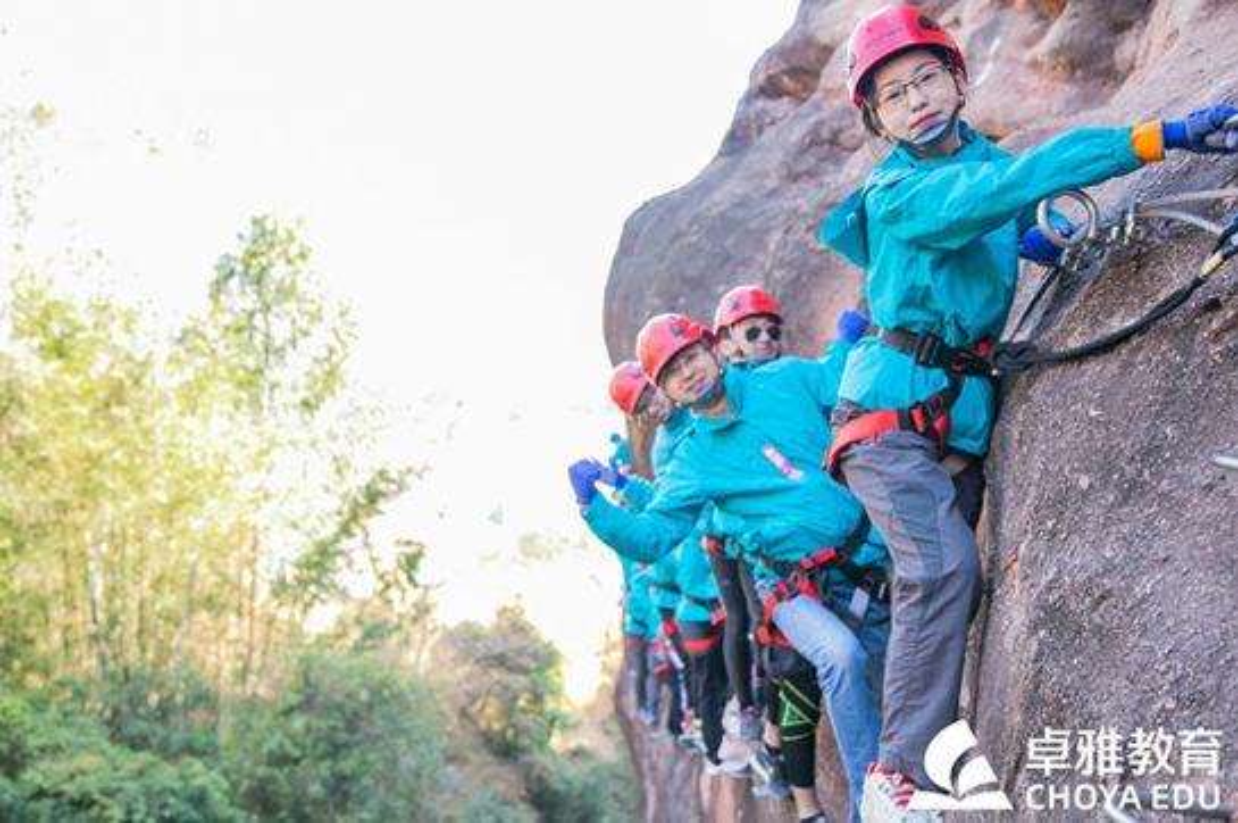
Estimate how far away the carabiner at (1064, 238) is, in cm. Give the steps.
Edges: (1036, 219), (1101, 219)
Physical size ~ 17.9 cm
Size in pixels = 1101 - 1036 = 65 px
Focal length ~ 990 px
Distance = focal length * physical size / size in pixels = 990 * 17.9 / 65 = 272.6 cm
